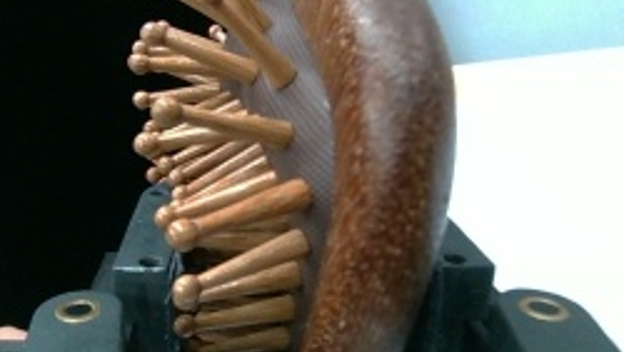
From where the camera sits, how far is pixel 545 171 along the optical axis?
36.3 centimetres

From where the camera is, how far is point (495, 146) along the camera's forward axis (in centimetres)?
41.0

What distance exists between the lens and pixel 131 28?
1335mm

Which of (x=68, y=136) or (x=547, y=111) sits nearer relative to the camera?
(x=547, y=111)

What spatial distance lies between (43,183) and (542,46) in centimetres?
134.0

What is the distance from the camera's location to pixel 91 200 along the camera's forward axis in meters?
1.310

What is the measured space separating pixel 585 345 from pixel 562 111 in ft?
1.223

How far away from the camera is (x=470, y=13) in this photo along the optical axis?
5.320 feet

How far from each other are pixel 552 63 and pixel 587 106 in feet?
0.369

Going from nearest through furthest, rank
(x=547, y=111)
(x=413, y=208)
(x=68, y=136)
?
(x=413, y=208) → (x=547, y=111) → (x=68, y=136)

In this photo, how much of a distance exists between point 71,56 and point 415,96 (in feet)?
4.408

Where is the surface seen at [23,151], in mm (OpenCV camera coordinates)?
(-673, -59, 1186)

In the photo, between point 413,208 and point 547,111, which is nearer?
point 413,208

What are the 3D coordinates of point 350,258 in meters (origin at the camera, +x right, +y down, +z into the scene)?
(0.004, 0.009, 0.062)

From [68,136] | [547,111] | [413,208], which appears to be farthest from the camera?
[68,136]

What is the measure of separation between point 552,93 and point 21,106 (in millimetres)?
1124

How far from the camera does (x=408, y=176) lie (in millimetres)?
60

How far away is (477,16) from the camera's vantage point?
1.611 meters

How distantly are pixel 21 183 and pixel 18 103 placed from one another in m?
0.187

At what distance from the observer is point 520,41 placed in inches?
62.16

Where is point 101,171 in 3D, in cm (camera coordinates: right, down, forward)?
(-53.7, -1.3, 132.1)

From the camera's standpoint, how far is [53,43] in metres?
1.201

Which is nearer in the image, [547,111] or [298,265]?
[298,265]
